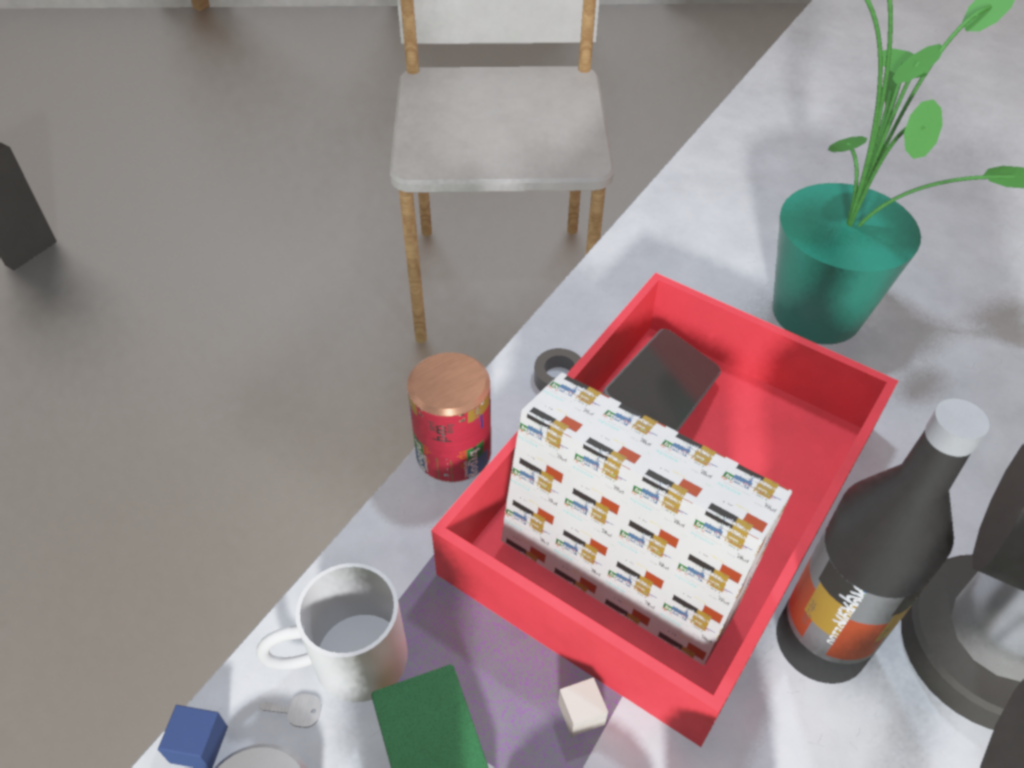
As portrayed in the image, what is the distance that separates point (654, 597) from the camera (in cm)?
71.0

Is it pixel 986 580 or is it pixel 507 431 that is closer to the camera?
pixel 986 580

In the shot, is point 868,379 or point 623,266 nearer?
point 868,379

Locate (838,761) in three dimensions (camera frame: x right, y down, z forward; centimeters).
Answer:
(25.1, 29.0, 68.3)

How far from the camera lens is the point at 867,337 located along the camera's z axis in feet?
3.200

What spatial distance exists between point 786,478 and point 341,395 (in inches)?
50.36

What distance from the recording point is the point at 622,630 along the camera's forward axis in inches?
29.46

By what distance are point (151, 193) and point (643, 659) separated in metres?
2.183

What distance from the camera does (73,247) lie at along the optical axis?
2268 mm

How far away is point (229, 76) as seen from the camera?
279.8cm

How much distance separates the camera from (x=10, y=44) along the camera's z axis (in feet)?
9.567

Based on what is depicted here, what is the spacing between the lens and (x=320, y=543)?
1.716 meters

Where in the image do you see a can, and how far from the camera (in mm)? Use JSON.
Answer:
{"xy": [451, 416], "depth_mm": 767}

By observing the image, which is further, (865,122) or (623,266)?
(865,122)

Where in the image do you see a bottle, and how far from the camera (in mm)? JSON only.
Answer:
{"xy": [879, 552], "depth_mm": 582}

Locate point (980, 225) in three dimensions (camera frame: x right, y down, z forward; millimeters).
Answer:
(581, -196, 1101)

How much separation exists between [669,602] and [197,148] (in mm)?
2277

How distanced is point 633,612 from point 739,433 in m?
0.240

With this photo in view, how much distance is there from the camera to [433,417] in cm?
77.1
